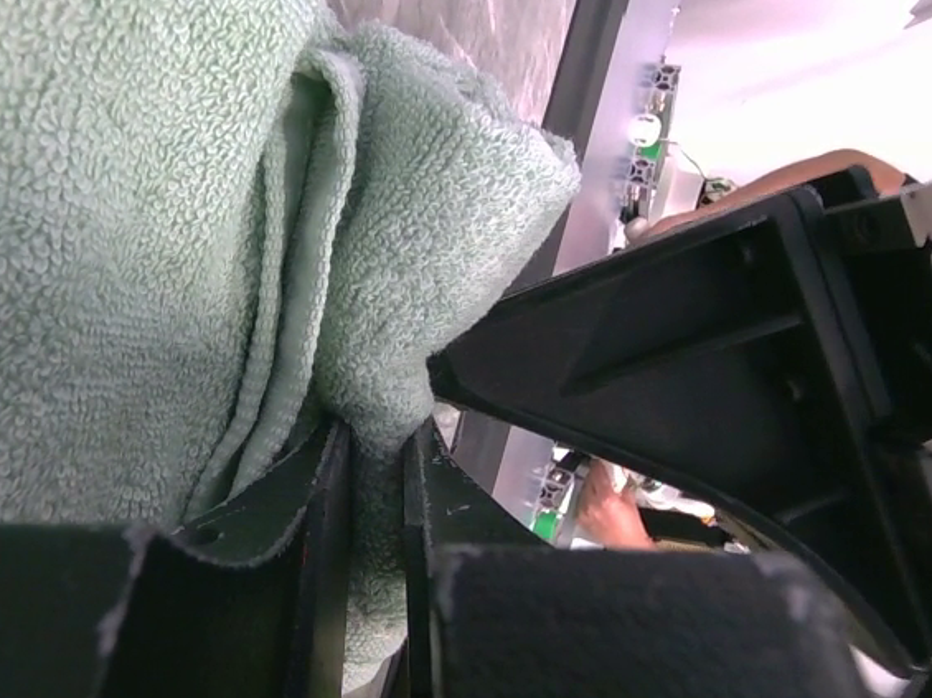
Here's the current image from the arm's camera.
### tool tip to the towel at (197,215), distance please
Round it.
3 inches, roughly.

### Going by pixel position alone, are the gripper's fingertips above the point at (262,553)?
Yes.

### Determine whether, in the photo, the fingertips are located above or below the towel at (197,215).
The fingertips appear below the towel at (197,215) in the photo.

